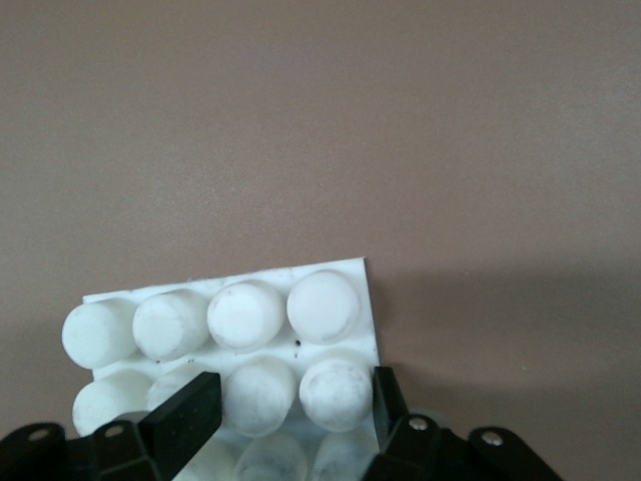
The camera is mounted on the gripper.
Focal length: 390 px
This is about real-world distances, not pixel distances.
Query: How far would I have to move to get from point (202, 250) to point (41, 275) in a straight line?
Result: Just about 83 mm.
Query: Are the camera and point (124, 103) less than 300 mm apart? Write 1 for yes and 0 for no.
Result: 1
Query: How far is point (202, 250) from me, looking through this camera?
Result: I'd say 170 mm.
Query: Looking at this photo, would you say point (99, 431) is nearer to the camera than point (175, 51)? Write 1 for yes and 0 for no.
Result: 1
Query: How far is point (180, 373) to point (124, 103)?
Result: Somewhere around 123 mm.
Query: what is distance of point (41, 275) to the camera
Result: About 182 mm from the camera.
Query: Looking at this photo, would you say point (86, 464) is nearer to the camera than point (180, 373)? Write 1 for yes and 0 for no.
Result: 1
